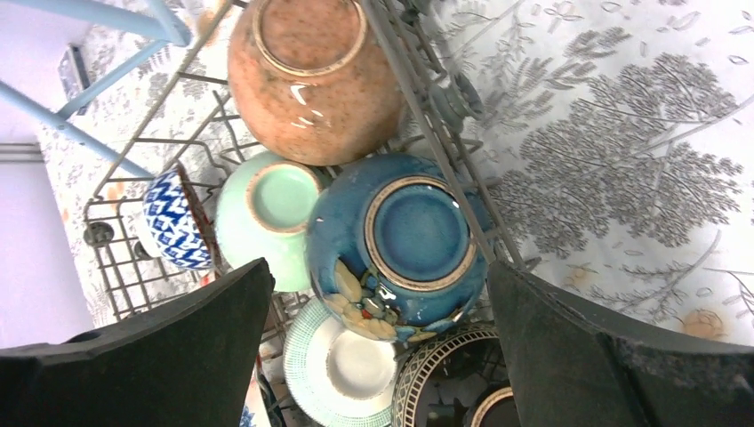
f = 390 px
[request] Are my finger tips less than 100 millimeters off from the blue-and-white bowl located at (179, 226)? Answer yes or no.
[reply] no
